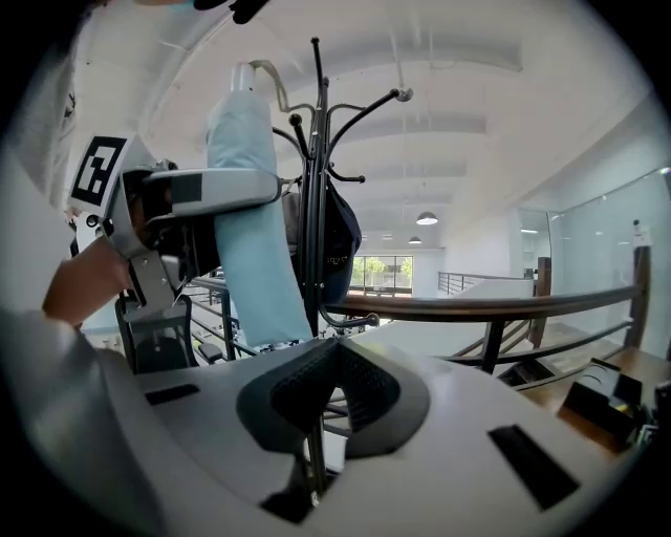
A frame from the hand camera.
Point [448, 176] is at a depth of 3324 mm.
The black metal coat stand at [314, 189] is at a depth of 316 mm.
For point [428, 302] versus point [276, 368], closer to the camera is point [276, 368].
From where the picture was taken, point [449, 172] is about 3173 mm away.
